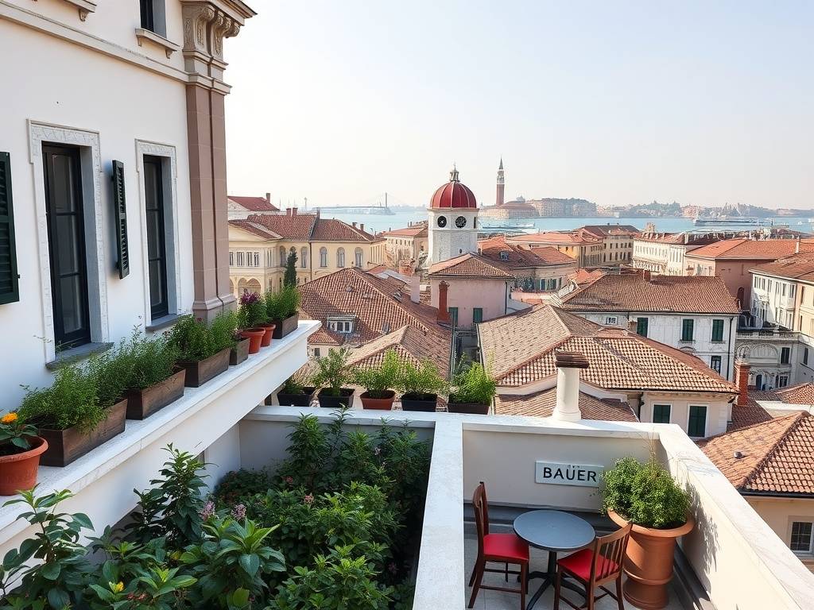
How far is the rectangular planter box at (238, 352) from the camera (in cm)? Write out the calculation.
Edge pixels: (240, 339), (238, 364)
Physical size ≈ 24.4 cm
Apparent size = √((240 − 238)² + (364 − 339)²) = 25 px
Focal length ≈ 650 px
Distance = focal length × physical size / apparent size = 650 × 24.4 / 25 = 634.4 cm
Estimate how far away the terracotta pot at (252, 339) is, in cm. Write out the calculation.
Edge pixels: (252, 328), (252, 354)
Physical size ≈ 26.3 cm
Apparent size = 354 − 328 = 26 px
Distance = focal length × physical size / apparent size = 650 × 26.3 / 26 = 657.5 cm
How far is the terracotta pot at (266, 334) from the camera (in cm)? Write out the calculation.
Edge pixels: (266, 323), (266, 347)
Physical size ≈ 25.6 cm
Apparent size = 347 − 323 = 24 px
Distance = focal length × physical size / apparent size = 650 × 25.6 / 24 = 693.3 cm
